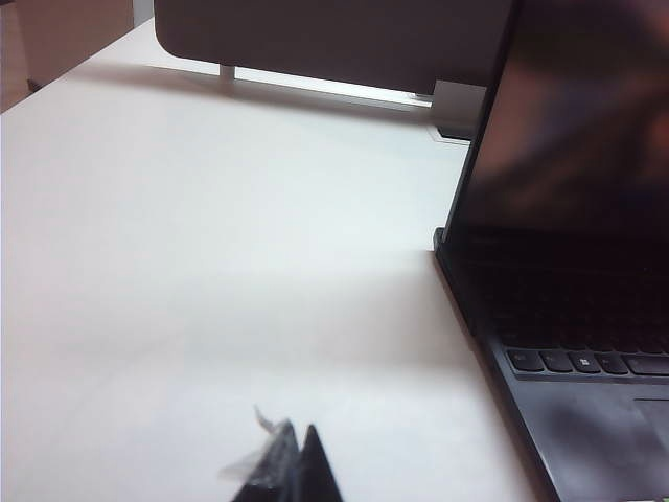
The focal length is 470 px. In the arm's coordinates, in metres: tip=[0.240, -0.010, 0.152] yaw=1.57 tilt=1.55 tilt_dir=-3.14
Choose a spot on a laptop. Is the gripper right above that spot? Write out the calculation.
Laptop: at (570, 315)
Spot straight below the gripper: below the picture
Gap right in the picture ≈ 0.181 m
Gap up in the picture ≈ 0.208 m
Picture right, in the arm's axes = (cos(yaw), sin(yaw)) = (cos(1.57), sin(1.57)) = (0.001, 1.000)
Picture up, in the arm's axes = (-sin(yaw), cos(yaw)) = (-1.000, 0.001)
Move = gap right × picture right + gap up × picture up = 0.181 × (0.001, 1.000) + 0.208 × (-1.000, 0.001) = (-0.208, 0.181) m
New position = tip + move = (0.240, -0.010) + (-0.208, 0.181) = (0.032, 0.171) m
Distance to move = √((-0.208)² + 0.181²) = 0.276 m
Lined up (within 0.02 m)? 0.276 ≥ 0.02, so no
